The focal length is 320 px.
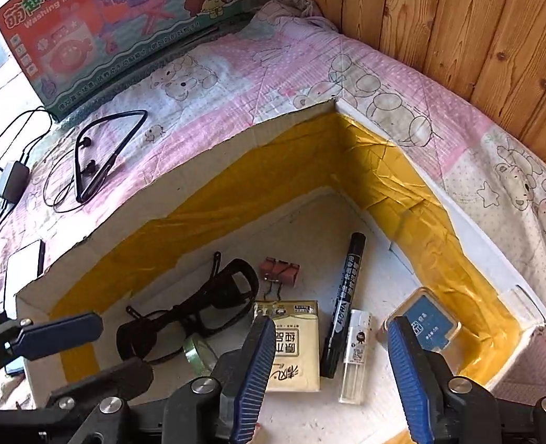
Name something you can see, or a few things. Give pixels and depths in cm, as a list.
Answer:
- tin (427, 323): 20.4 cm
- toy carton (122, 1): 44.7 cm

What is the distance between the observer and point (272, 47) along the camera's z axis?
49.5 cm

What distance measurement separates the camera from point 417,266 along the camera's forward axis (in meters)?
0.25

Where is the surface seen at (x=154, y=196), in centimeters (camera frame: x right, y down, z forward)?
(-8.6, -1.9, 22.1)

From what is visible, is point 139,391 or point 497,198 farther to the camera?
point 497,198

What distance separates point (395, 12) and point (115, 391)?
535 millimetres

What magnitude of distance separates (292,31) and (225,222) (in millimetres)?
402

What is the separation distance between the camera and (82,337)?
0.15 meters

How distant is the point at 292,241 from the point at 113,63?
53.2 cm

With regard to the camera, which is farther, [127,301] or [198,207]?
[127,301]

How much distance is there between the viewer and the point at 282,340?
0.24 meters

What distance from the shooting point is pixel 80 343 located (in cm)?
15.0

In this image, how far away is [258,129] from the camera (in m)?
0.23

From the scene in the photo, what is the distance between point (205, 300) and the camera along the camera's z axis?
0.26 meters

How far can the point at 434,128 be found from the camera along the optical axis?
0.35 meters

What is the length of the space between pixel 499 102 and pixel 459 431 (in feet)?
1.44

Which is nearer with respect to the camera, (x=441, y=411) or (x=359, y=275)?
(x=441, y=411)

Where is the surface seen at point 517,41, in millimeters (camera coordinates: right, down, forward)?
(276, -227, 257)
